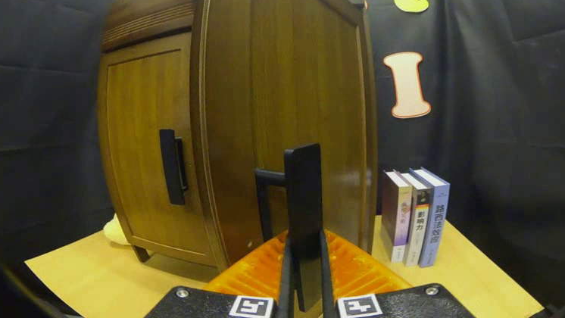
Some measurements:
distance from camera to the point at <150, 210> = 18 inches
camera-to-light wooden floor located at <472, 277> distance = 14 inches
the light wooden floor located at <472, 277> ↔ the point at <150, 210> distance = 29 inches
